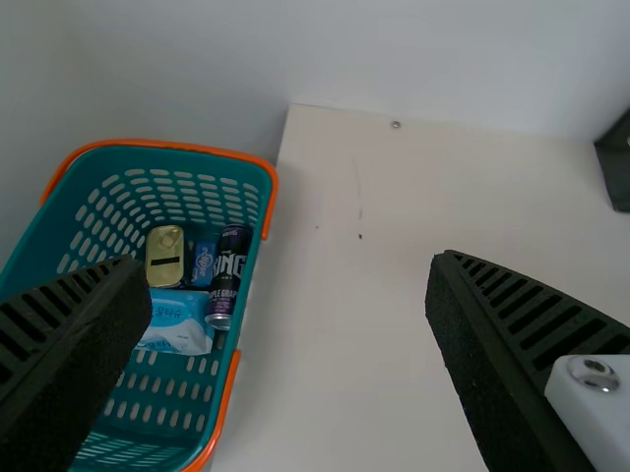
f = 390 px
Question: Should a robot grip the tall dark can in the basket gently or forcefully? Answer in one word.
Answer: Gently

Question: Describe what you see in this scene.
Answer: A teal plastic basket with an orange rim sits on the left of a pale, mostly empty surface, holding a gold tin, a dark can and some blue packaged items. Two dark ribbed gripper fingers reach in from the lower edges of the view. A plain, light-coloured wall is behind.

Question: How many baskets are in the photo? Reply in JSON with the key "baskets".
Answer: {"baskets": 1}

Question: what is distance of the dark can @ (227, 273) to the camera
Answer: 55.5 centimeters

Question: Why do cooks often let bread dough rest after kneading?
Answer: Resting relaxes the gluten and gives the yeast time to make the dough rise.

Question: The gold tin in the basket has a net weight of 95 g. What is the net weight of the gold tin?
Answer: 95 g

